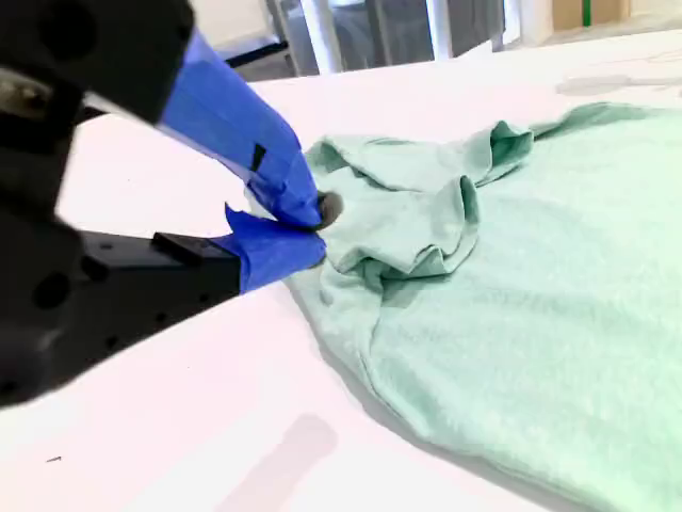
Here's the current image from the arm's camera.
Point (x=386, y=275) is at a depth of 22 centimeters.
